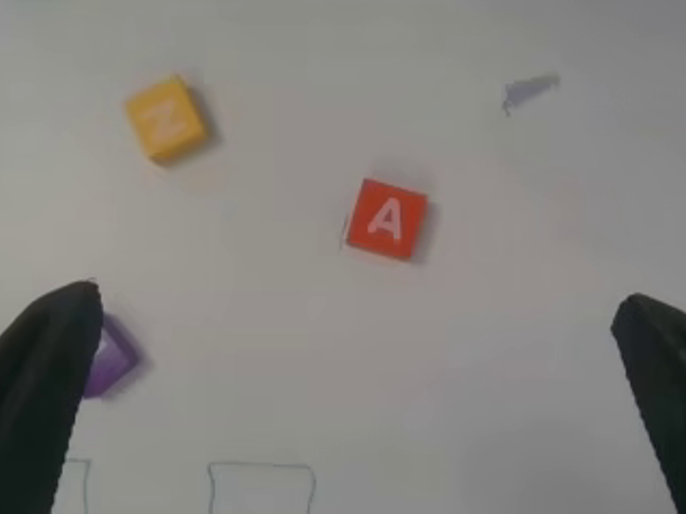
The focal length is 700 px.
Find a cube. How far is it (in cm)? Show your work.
Position in the image: (162, 110)
Edge pixels: (151, 89), (183, 153)
Apparent span = √((183 - 151)² + (153 - 89)²) = 72 px
True span ≈ 3.3 cm
Distance from the camera = focal length × true span / apparent span = 700 × 3.3 / 72 = 32.1 cm
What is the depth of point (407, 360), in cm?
32.8
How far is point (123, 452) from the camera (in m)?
0.34
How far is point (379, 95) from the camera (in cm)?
33.0
